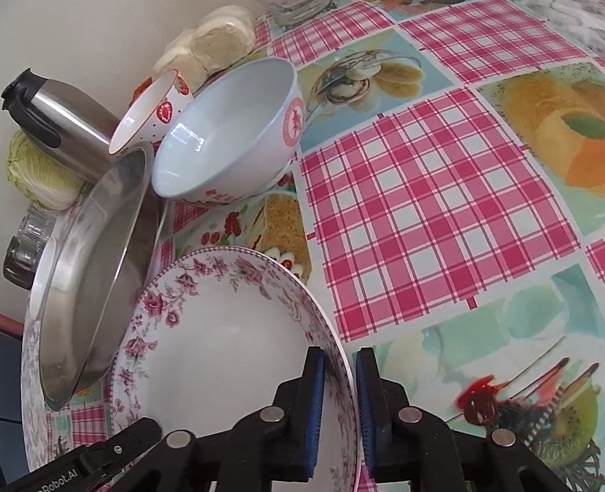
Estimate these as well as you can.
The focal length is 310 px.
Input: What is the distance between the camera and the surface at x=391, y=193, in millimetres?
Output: 154
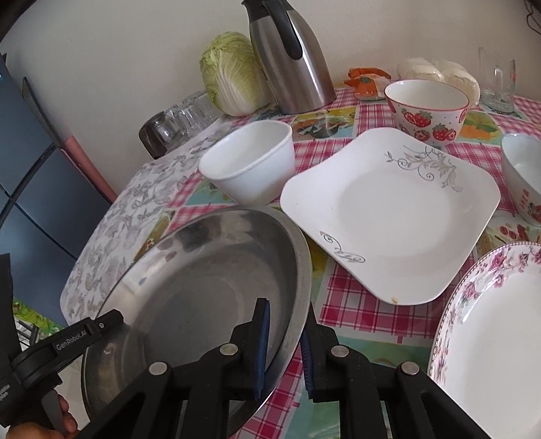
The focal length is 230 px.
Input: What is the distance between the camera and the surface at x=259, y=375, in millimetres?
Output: 66
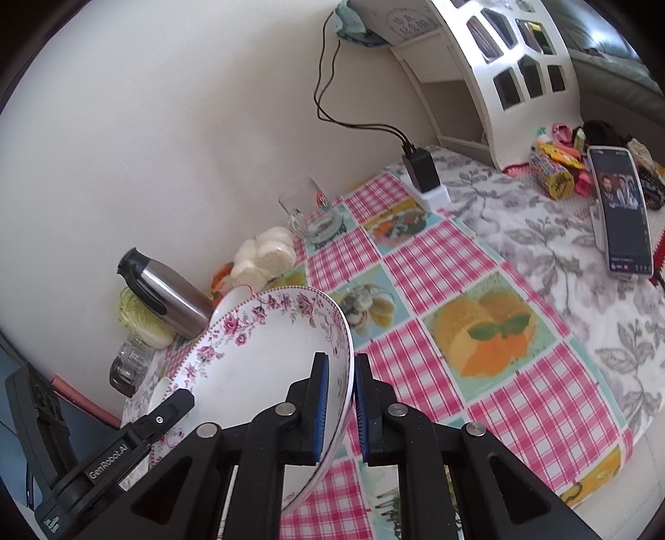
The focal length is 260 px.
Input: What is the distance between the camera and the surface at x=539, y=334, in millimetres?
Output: 196
